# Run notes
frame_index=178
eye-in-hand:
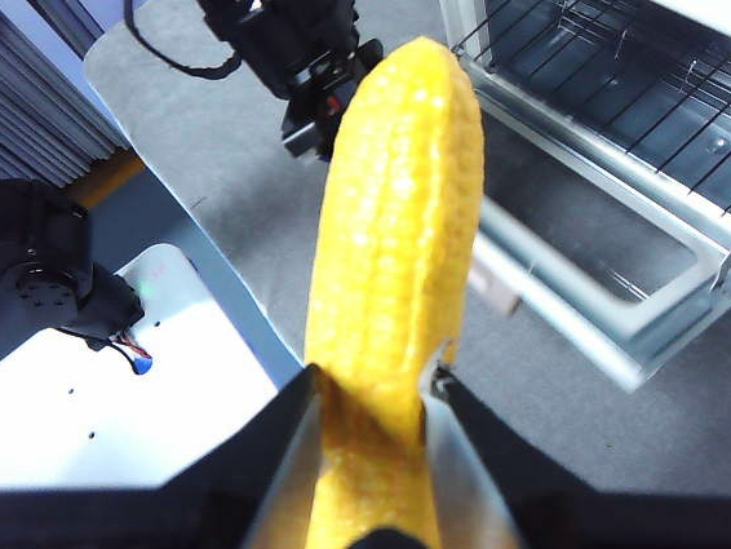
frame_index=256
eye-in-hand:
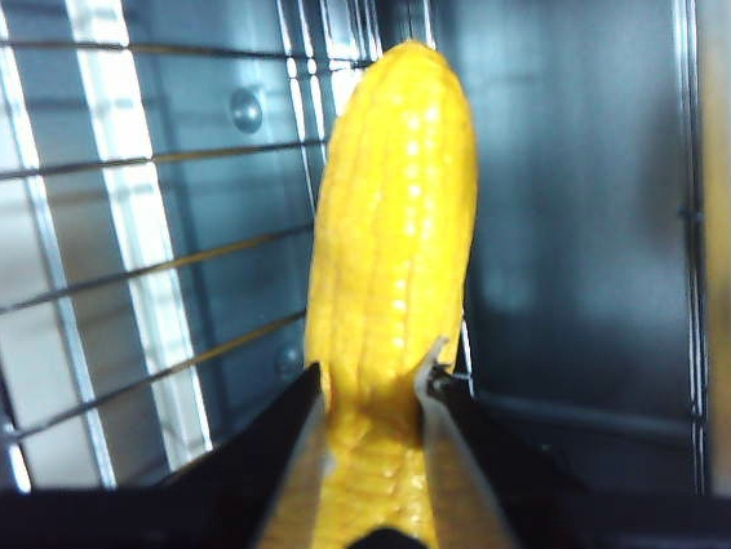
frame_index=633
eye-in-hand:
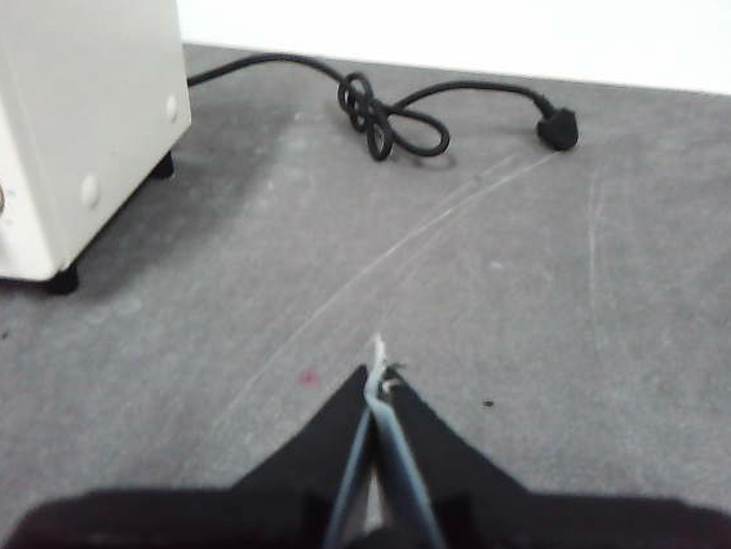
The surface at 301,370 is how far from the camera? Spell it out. twenty-nine centimetres
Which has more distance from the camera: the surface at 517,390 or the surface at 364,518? the surface at 517,390
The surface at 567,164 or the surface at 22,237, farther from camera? the surface at 567,164
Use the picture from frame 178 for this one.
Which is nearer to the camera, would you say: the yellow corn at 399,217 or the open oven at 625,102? the yellow corn
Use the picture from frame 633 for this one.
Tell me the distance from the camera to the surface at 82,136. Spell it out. thirty centimetres
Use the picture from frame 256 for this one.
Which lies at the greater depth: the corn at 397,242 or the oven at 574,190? the oven
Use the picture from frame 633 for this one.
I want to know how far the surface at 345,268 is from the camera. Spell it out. thirty-seven centimetres
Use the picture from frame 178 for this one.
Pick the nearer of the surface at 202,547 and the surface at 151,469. the surface at 202,547
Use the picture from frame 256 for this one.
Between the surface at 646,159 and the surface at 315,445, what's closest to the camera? the surface at 315,445
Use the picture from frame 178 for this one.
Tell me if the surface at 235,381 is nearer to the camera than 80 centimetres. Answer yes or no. yes
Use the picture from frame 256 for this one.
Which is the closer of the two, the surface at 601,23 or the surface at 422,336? the surface at 422,336
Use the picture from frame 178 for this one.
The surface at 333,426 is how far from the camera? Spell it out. twelve centimetres
